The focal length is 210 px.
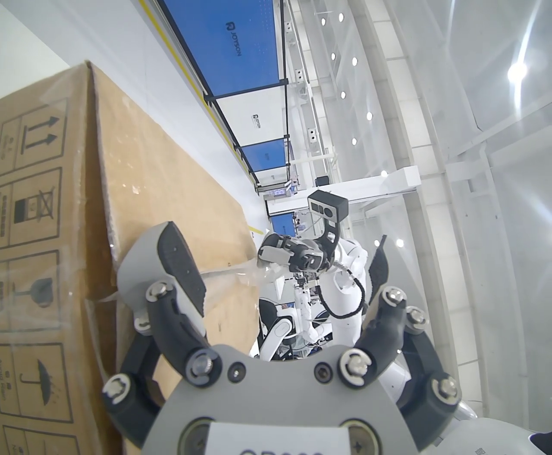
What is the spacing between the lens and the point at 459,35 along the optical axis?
4.845 meters

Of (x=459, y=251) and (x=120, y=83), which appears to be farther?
(x=459, y=251)

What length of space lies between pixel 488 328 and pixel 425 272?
6.847ft

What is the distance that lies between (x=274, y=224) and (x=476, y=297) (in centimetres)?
625.1

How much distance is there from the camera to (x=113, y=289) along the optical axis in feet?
0.301

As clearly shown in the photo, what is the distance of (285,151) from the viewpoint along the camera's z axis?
4743mm

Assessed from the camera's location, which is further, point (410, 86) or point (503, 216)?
point (410, 86)

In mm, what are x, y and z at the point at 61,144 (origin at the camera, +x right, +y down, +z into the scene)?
(-102, -38, 88)

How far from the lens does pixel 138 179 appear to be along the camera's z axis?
12.0cm

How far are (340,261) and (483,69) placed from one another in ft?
24.415

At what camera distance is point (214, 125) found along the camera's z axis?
3129 millimetres

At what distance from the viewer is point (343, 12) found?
6.827 meters

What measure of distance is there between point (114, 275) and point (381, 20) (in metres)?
10.223

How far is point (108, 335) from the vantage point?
0.085m

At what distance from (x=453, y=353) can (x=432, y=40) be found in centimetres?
917.6

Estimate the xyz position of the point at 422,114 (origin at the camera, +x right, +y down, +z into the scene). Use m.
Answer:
(4.695, -3.774, 6.589)

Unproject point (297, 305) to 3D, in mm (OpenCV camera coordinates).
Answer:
(156, 732, 1930)

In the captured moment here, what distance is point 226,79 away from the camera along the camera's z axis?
101.35 inches

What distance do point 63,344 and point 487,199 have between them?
665.4 centimetres

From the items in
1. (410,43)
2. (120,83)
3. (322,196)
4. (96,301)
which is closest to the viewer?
(96,301)

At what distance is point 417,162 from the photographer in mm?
6641

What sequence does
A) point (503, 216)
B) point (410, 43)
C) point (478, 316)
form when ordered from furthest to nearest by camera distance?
point (410, 43) → point (478, 316) → point (503, 216)

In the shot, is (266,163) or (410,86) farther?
(410,86)
